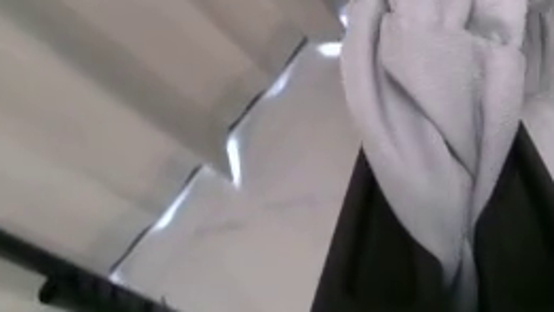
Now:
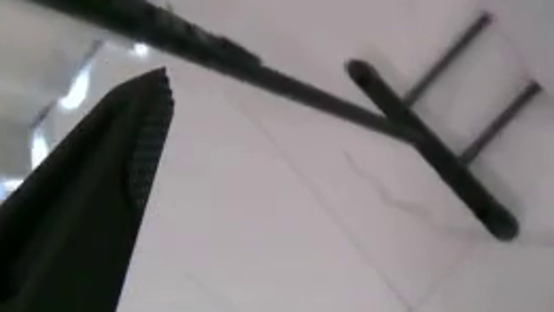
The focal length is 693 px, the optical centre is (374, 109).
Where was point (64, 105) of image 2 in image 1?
out of view
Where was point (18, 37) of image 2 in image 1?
out of view
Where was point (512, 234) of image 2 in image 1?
out of view
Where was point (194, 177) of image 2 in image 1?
out of view
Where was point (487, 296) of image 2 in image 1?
out of view
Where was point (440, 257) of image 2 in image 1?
out of view
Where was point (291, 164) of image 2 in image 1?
out of view
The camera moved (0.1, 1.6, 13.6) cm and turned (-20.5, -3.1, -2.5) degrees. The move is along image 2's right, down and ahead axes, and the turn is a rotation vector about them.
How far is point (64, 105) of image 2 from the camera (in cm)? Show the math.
Same point in image 1: out of view, so can't triangulate
Estimated depth ≈ 155.0 cm
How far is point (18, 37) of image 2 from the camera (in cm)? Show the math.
Same point in image 1: out of view, so can't triangulate
Estimated depth ≈ 136.5 cm
